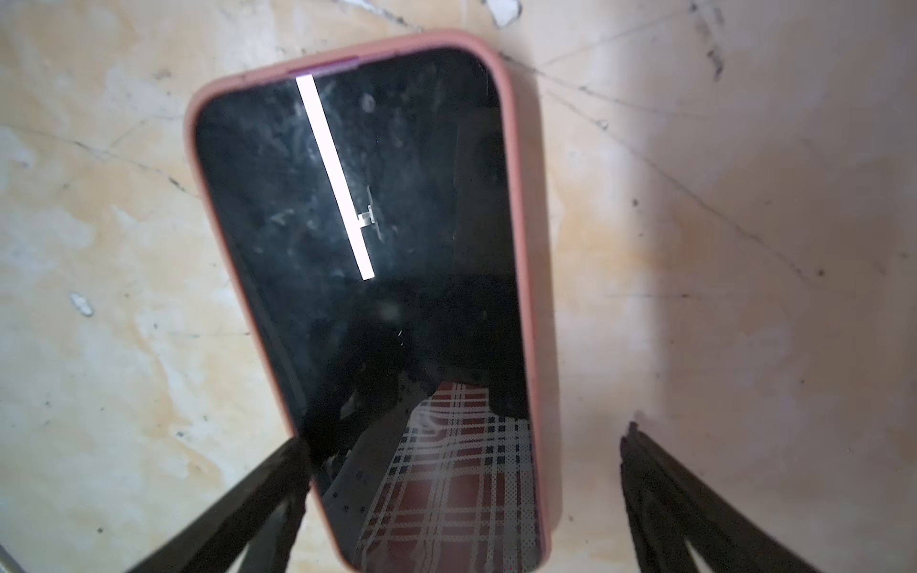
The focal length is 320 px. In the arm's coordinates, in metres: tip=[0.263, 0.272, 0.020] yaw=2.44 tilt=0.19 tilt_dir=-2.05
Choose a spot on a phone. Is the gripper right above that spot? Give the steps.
Phone: at (378, 277)
Going straight down, the gripper lands at: (461, 453)
Offset right in the image ≈ -0.021 m
Offset up in the image ≈ 0.051 m
Image right, in the arm's axes = (cos(yaw), sin(yaw)) = (cos(2.44), sin(2.44)) = (-0.764, 0.645)
Image up, in the arm's axes = (-sin(yaw), cos(yaw)) = (-0.645, -0.764)
Move = offset right × image right + offset up × image up = -0.021 × (-0.764, 0.645) + 0.051 × (-0.645, -0.764) = (-0.017, -0.053) m
Target = tip + move = (0.263, 0.272) + (-0.017, -0.053) = (0.246, 0.219) m
Distance to move = √((-0.017)² + (-0.053)²) = 0.056 m
Lined up (within 0.02 m)? 0.056 ≥ 0.02, so no
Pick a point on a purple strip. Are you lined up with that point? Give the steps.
Purple strip: at (323, 67)
Going straight down, the gripper lands at: (461, 453)
Offset right in the image ≈ -0.028 m
Offset up in the image ≈ 0.095 m
Image right, in the arm's axes = (cos(yaw), sin(yaw)) = (cos(2.44), sin(2.44)) = (-0.764, 0.645)
Image up, in the arm's axes = (-sin(yaw), cos(yaw)) = (-0.645, -0.764)
Move = offset right × image right + offset up × image up = -0.028 × (-0.764, 0.645) + 0.095 × (-0.645, -0.764) = (-0.040, -0.091) m
Target = tip + move = (0.263, 0.272) + (-0.040, -0.091) = (0.223, 0.181) m
Distance to move = √((-0.040)² + (-0.091)²) = 0.099 m
Lined up (within 0.02 m)? 0.099 ≥ 0.02, so no
